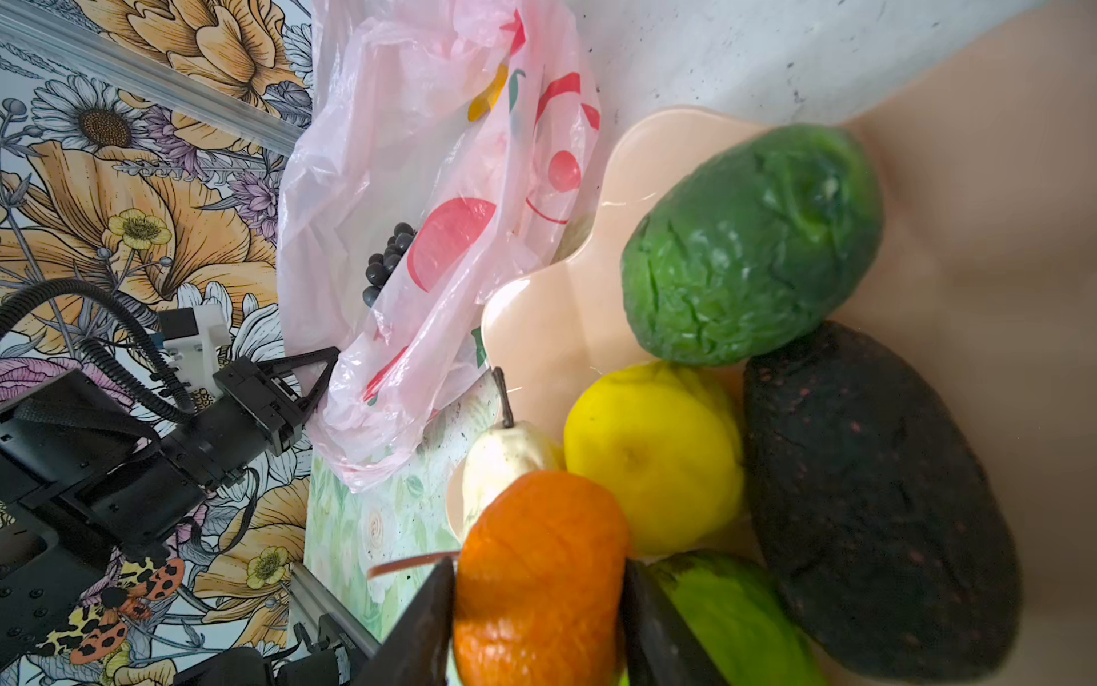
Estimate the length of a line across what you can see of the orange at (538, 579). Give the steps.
Actual span ≈ 3.5 cm
Edges: (457, 574), (621, 586)
Span in the image = √((621 - 457)² + (586 - 574)²) = 164 px
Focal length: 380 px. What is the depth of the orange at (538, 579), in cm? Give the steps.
Distance = focal length × actual span / span in the image = 380 × 3.5 / 164 = 8.1 cm
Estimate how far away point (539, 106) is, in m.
0.182
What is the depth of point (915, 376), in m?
0.101
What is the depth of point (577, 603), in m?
0.076
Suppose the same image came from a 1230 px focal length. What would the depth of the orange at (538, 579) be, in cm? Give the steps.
Distance = focal length × actual span / span in the image = 1230 × 3.5 / 164 = 26.2 cm
